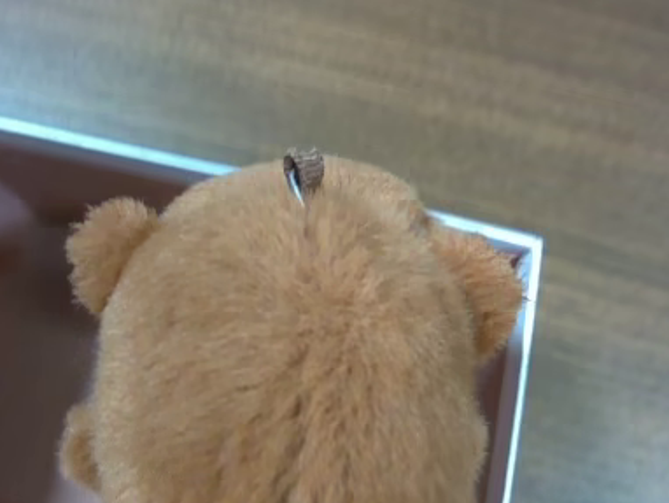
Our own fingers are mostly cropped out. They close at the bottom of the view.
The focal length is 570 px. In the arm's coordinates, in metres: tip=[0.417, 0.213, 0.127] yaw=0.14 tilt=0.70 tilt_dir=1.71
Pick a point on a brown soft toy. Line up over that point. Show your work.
Brown soft toy: pixel (272, 447)
Going straight down, the gripper lands at: (291, 497)
Error right in the image ≈ -0.002 m
Error up in the image ≈ 0.008 m
Image right, in the arm's axes = (cos(yaw), sin(yaw)) = (cos(0.14), sin(0.14)) = (0.990, 0.140)
Image up, in the arm's axes = (-sin(yaw), cos(yaw)) = (-0.140, 0.990)
Move = error right · image right + error up · image up = -0.002 · (0.990, 0.140) + 0.008 · (-0.140, 0.990) = (-0.003, 0.008) m
Goal = tip + move = (0.417, 0.213) + (-0.003, 0.008) = (0.414, 0.221) m
Length of the move = √((-0.003)² + 0.008²) = 0.009 m
Lined up before moving (within 0.02 m)? 0.009 < 0.02, so yes
